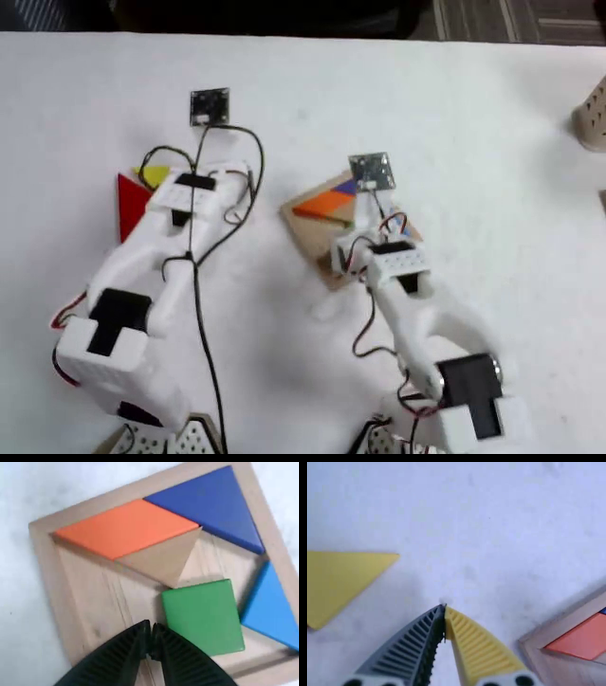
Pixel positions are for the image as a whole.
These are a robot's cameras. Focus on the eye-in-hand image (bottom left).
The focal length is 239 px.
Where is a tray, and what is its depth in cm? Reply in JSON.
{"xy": [44, 574], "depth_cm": 13.9}
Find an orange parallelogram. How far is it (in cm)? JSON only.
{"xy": [126, 526], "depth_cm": 13.7}
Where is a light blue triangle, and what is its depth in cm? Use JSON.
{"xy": [274, 607], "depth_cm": 13.6}
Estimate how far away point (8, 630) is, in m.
0.141
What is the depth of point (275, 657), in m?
0.144
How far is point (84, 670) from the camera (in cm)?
9.2
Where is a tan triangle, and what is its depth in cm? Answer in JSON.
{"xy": [160, 559], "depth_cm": 13.7}
